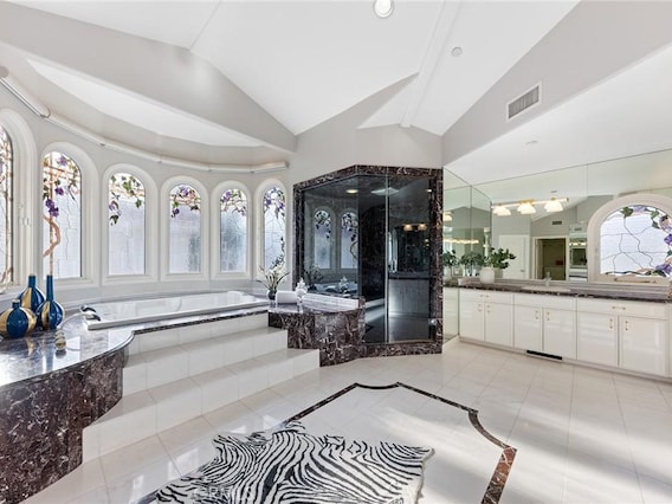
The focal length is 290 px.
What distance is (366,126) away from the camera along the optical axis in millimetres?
3655

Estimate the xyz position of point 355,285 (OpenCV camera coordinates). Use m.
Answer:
(0.27, 0.47, 3.97)

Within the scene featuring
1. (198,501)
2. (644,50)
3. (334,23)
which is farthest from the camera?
(334,23)

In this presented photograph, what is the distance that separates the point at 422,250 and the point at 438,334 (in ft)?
3.74

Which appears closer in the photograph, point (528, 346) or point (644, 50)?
point (644, 50)

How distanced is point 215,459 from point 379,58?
368cm

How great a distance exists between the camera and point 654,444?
1.96m

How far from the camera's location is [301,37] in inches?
114

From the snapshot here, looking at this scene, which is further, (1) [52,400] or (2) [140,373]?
(2) [140,373]

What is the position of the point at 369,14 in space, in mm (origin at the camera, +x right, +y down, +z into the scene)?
(302, -2140, 2589)

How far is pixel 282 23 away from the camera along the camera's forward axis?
2.77 m

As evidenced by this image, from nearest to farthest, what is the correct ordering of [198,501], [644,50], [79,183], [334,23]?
[198,501]
[644,50]
[334,23]
[79,183]

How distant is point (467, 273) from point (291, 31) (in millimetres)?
4037

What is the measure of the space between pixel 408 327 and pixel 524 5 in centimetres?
344

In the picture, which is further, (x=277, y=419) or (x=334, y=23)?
(x=334, y=23)

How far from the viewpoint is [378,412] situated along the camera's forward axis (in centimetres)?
234

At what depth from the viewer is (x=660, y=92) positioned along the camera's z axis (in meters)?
2.10

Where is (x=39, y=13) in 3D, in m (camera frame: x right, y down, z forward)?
(-2.29, -1.85, 2.19)

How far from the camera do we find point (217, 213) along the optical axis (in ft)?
15.5

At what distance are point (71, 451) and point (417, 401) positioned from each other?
2.41 m

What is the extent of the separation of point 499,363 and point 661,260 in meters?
2.18

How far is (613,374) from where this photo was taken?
3130 millimetres

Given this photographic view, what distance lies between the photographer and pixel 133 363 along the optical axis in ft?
7.34
